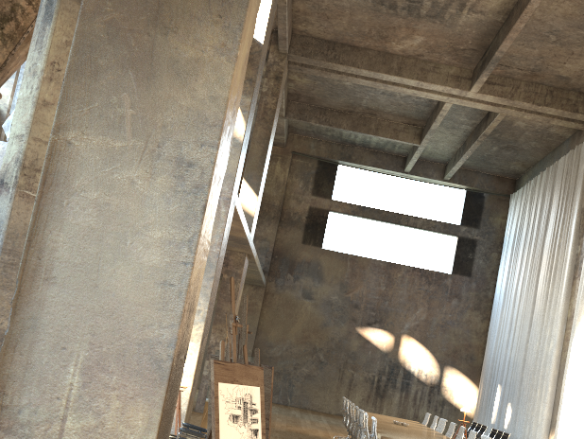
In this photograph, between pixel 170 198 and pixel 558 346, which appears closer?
pixel 170 198

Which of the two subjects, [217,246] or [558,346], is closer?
[217,246]

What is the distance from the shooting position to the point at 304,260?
29210 millimetres

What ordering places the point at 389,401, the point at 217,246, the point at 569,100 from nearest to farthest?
the point at 217,246
the point at 569,100
the point at 389,401

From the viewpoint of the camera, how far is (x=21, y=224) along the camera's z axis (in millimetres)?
6668

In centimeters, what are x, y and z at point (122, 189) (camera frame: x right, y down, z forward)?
(-111, -19, 552)

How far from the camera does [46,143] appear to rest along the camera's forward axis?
681cm

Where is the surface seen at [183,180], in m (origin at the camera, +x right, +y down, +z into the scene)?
(-0.71, -0.25, 5.54)

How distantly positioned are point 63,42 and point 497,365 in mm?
21526

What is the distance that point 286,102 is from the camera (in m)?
25.6

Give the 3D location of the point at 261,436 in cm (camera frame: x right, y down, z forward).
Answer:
(-21, 152, 573)

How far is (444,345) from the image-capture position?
28.7 m

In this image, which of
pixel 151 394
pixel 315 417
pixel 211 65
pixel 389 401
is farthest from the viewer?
pixel 389 401

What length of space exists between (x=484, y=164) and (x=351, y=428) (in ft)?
48.5

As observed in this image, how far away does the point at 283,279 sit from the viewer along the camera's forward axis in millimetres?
29110

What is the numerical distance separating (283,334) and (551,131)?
1134 cm

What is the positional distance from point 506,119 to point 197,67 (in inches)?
752

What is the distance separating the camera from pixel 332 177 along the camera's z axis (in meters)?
29.7

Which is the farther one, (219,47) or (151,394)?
(219,47)

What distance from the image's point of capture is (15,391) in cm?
531

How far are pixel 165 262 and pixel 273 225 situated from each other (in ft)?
77.6

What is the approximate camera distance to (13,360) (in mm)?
5336

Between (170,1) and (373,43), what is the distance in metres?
14.9
